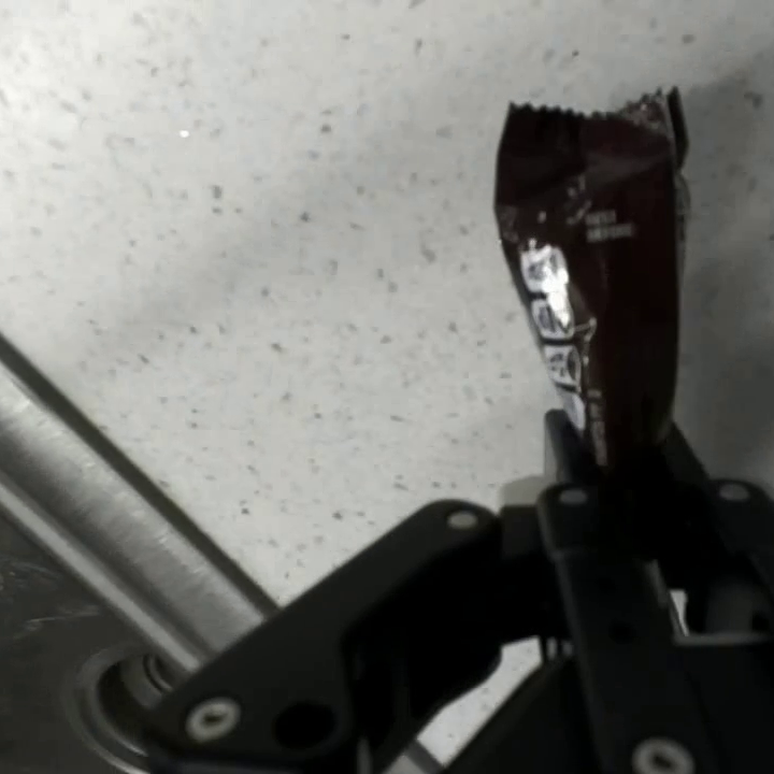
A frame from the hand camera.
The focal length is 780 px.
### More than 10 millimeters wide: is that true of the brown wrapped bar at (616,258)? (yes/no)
yes

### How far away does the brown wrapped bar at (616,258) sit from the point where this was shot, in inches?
Estimated at 5.0 inches.

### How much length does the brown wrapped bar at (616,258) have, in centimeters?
Somewhere around 5.5 centimeters.

